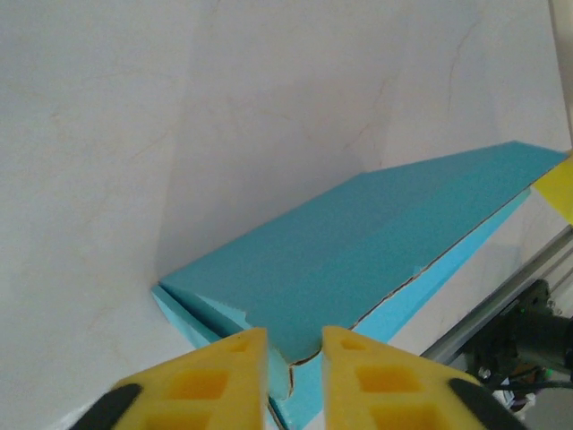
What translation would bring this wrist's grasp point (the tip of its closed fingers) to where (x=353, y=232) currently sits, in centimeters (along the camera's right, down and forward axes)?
(3.0, -2.6, 7.6)

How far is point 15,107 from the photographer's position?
18.0 centimetres

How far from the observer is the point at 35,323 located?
0.597 feet

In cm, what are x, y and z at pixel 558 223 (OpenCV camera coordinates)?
(41.2, 1.4, 52.9)

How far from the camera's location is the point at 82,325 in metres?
0.19

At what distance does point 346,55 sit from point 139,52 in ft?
0.57

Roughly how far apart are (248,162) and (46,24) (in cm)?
13.7

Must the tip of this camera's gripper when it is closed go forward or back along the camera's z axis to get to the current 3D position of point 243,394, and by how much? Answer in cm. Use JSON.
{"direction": "back", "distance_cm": 3.3}

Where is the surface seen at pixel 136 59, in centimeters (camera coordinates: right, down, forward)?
(-9.2, -9.4, 21.3)

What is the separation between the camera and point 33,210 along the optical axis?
183 millimetres

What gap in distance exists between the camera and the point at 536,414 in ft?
1.63

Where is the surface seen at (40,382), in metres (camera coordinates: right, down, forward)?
(-0.129, 0.088, 0.182)

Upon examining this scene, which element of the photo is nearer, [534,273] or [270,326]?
[270,326]

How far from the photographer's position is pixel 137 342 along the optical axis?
208mm

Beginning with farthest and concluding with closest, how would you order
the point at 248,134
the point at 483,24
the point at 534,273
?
the point at 534,273 > the point at 483,24 > the point at 248,134

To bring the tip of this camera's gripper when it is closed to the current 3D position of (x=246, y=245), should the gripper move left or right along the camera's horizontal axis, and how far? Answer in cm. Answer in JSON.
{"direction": "left", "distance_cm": 2.7}

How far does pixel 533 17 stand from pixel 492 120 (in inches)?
8.17

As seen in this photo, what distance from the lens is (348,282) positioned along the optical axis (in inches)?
5.05

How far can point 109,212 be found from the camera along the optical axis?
202mm

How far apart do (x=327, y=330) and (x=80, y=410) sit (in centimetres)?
18.0

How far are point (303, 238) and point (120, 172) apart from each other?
4.50 inches

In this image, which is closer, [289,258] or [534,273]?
[289,258]

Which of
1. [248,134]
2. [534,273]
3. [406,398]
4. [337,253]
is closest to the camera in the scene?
[406,398]

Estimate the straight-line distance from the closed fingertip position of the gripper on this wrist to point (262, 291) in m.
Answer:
0.05

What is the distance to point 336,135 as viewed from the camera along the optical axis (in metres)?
0.30

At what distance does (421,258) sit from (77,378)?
191 mm

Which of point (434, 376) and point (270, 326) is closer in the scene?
point (434, 376)
